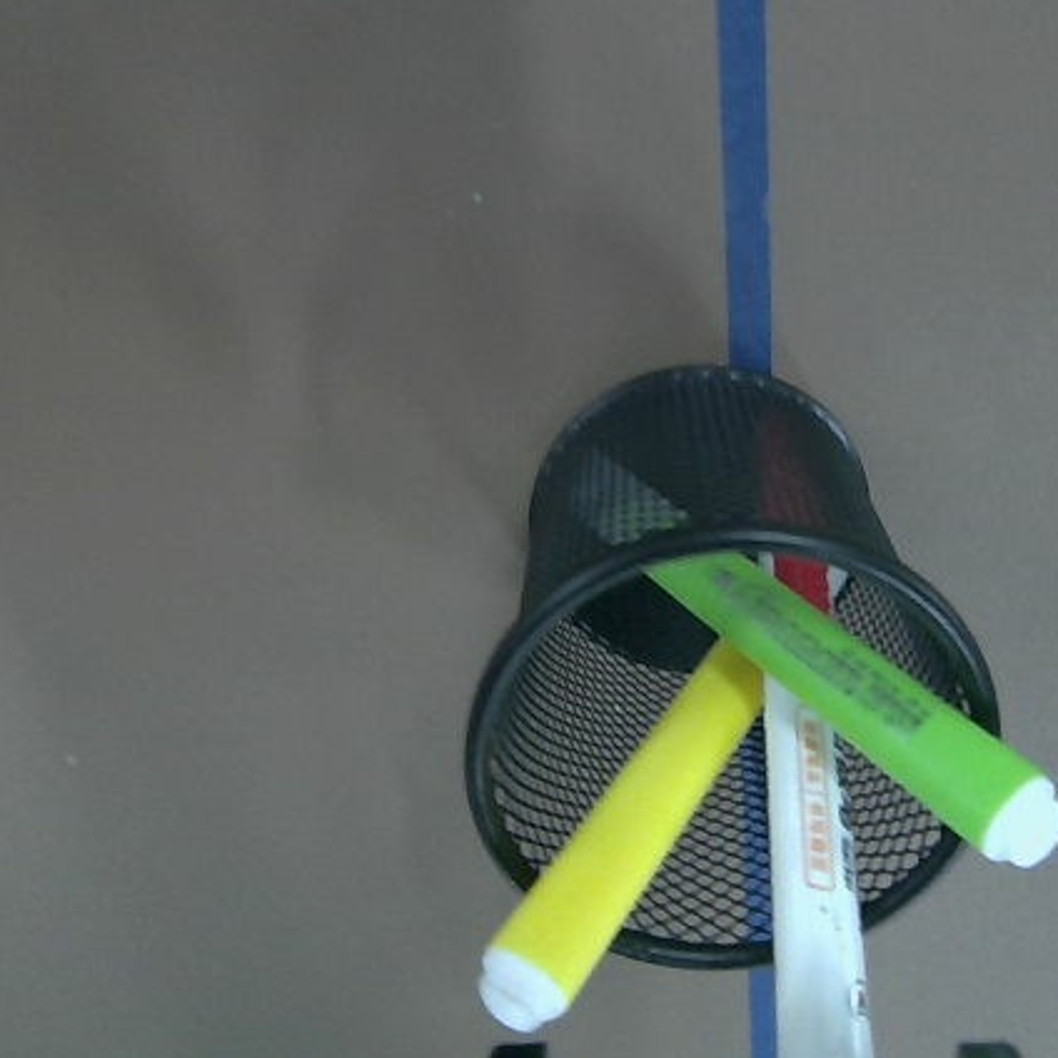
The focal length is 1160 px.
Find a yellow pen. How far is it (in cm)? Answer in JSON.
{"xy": [635, 832], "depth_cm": 19.1}
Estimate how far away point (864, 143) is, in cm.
24.7
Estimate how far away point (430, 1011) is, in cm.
34.0
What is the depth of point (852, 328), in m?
0.263
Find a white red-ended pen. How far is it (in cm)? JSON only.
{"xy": [819, 884], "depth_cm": 19.2}
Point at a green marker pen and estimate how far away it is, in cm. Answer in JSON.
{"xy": [859, 699], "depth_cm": 19.0}
